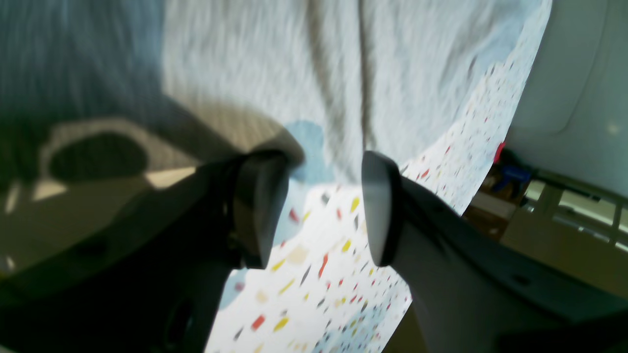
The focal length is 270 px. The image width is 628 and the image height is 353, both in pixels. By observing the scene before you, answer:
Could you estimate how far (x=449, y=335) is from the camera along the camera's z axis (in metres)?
0.067

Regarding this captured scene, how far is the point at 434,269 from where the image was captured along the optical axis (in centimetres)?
6.9

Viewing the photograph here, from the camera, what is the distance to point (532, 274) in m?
0.054

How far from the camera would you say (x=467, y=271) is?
2.29 inches

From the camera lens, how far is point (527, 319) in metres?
0.047

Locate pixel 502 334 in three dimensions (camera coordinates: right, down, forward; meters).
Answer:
(0.036, 0.031, 0.052)

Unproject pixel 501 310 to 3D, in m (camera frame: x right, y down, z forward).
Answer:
(0.036, 0.026, 0.051)

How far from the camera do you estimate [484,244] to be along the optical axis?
63mm

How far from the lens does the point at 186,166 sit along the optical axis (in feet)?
0.314

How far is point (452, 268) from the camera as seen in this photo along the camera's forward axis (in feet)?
0.206

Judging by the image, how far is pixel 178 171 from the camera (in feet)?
0.309

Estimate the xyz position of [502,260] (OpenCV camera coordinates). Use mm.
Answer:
(41, 18, 58)
